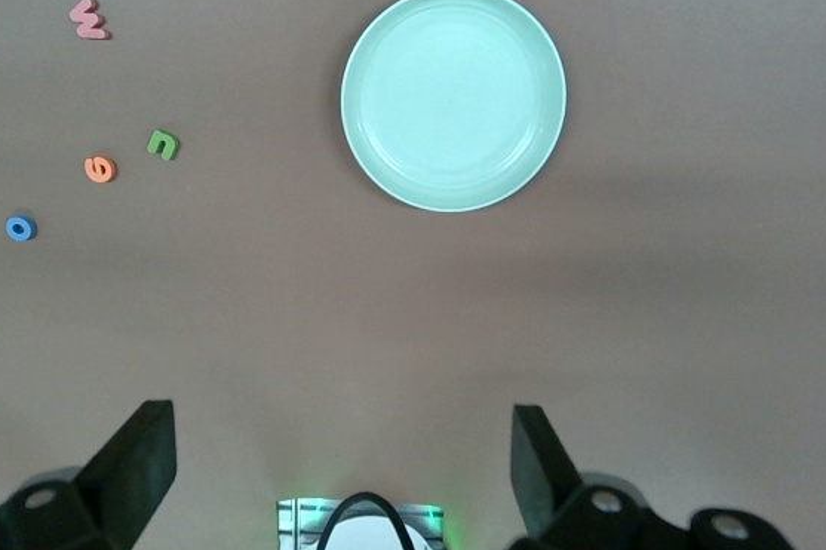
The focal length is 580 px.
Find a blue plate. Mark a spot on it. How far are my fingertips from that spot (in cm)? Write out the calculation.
Where the fingertips would meet: at (348, 417), depth ≈ 16.4 cm
Blue plate: at (453, 79), depth ≈ 52.1 cm
Forward = object depth - fingertip depth = 52.1 - 16.4 = 35.7 cm
Right of the fingertips ≈ 7.1 cm
Down from the fingertips ≈ -17.7 cm
Distance = sqrt(forward^2 + right^2 + down^2) = sqrt(35.7^2 + 7.1^2 + (-17.7)^2) = 40.5 cm
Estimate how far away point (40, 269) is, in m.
0.592
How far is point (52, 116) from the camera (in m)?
0.542
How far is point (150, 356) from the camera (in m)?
0.622
